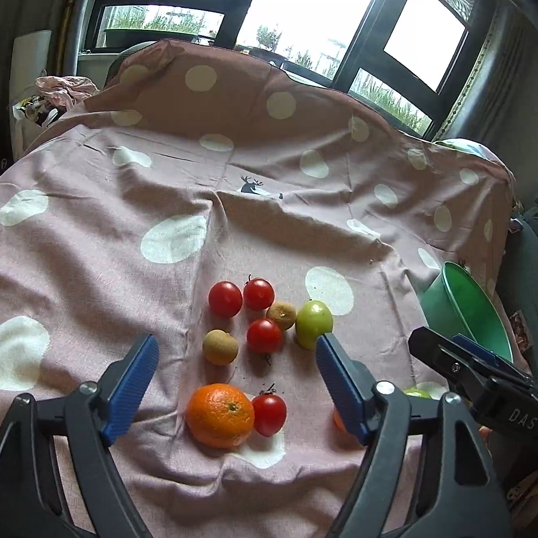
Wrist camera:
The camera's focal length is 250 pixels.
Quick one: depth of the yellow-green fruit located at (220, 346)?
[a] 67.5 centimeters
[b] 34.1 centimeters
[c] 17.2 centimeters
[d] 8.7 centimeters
c
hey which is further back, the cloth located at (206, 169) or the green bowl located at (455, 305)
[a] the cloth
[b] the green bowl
a
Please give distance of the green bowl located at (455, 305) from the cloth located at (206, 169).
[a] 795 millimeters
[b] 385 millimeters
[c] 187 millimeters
b
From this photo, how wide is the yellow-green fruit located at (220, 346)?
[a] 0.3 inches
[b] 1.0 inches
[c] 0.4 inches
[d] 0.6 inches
b
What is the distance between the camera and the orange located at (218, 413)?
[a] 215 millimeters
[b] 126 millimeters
b
